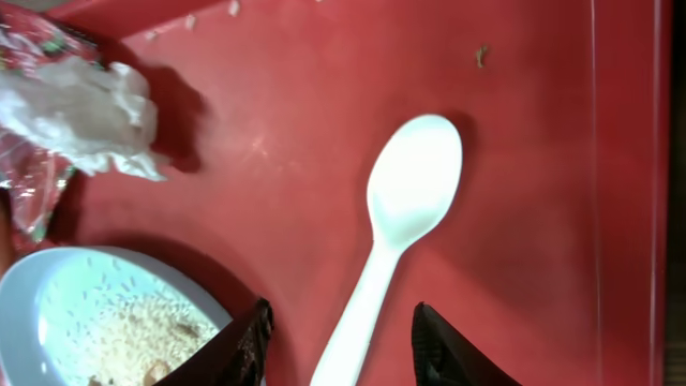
lateral and vertical TCP move to the white spoon located at (413, 182): right: 0.029 m and up: 0.017 m
remaining end effector advance to the white spoon located at (413, 182): 0.054 m
